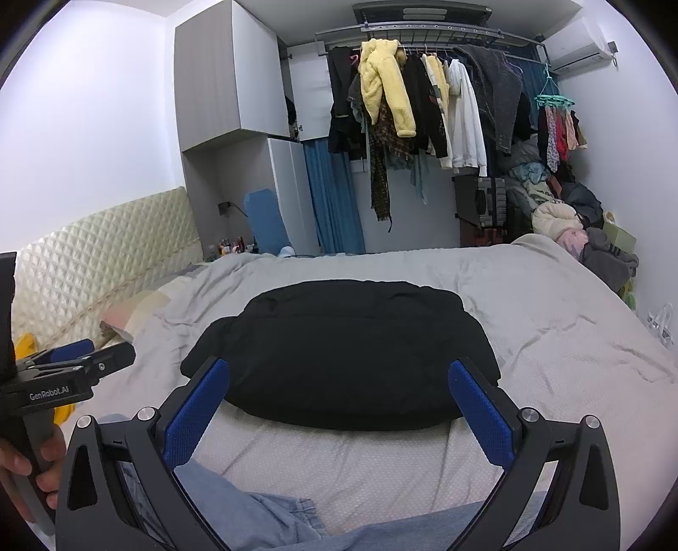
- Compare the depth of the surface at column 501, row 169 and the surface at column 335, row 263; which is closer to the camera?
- The surface at column 335, row 263
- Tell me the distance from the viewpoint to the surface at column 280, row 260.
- 127.9 cm
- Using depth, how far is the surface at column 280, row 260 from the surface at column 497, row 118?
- 158.8 cm
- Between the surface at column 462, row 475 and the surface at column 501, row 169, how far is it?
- 231.8 cm
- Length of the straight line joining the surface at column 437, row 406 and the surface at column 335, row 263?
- 87.6 cm
